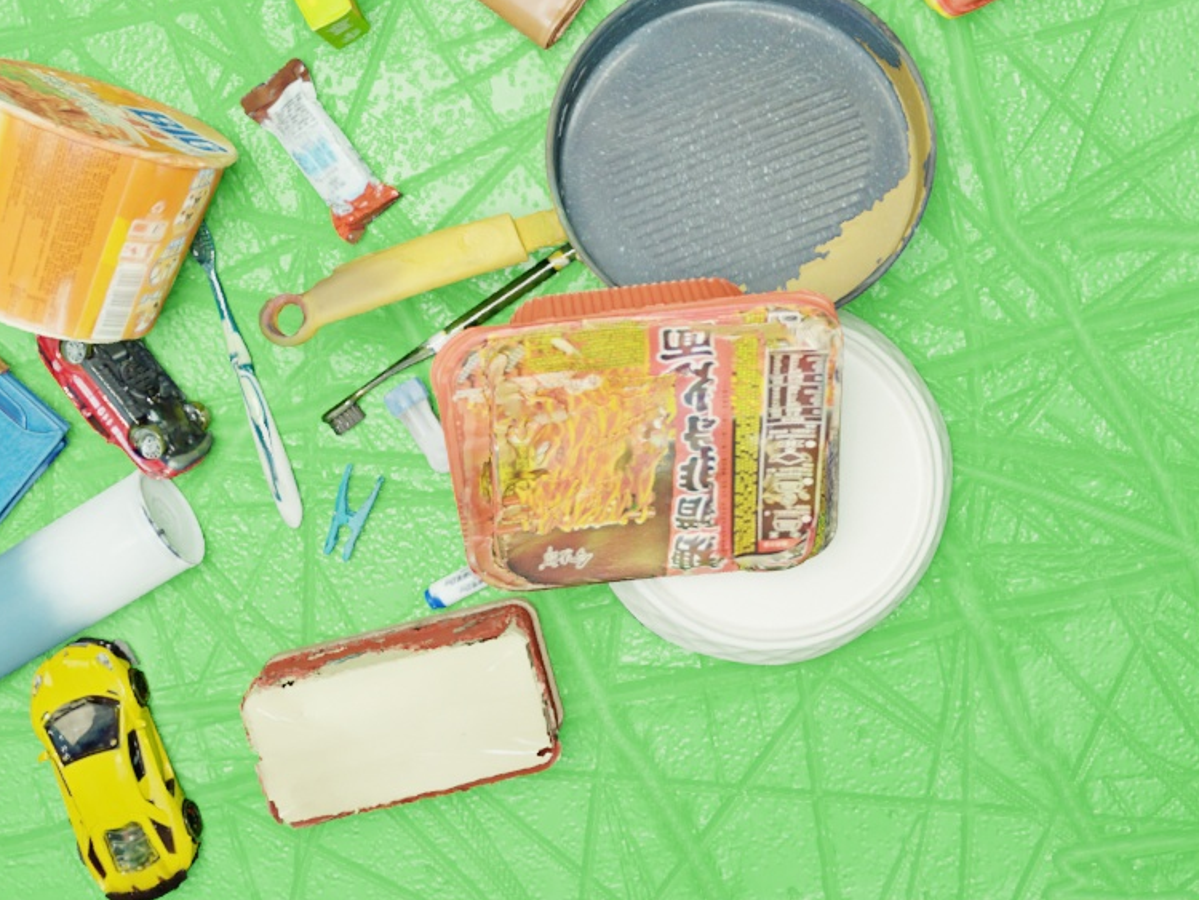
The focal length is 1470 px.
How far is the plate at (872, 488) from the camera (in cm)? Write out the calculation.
Endpoints: (902, 352), (661, 638)
Actual size ≈ 20.1 cm
Size in pixels = √((902 - 661)² + (638 - 352)²) = 374 px
Depth = focal length · actual size / size in pixels = 1470 · 20.1 / 374 = 79.0 cm
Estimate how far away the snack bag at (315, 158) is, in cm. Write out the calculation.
Endpoints: (268, 79), (373, 218)
Actual size ≈ 9.7 cm
Size in pixels = √((373 - 268)² + (218 - 79)²) = 174 px
Depth = focal length · actual size / size in pixels = 1470 · 9.7 / 174 = 81.9 cm
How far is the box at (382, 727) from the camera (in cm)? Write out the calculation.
Endpoints: (254, 751), (554, 676)
Actual size ≈ 17.3 cm
Size in pixels = √((554 - 254)² + (751 - 676)²) = 309 px
Depth = focal length · actual size / size in pixels = 1470 · 17.3 / 309 = 82.3 cm
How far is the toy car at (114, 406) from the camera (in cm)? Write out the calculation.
Endpoints: (39, 335), (170, 477)
Actual size ≈ 11.0 cm
Size in pixels = √((170 - 39)² + (477 - 335)²) = 193 px
Depth = focal length · actual size / size in pixels = 1470 · 11.0 / 193 = 83.8 cm
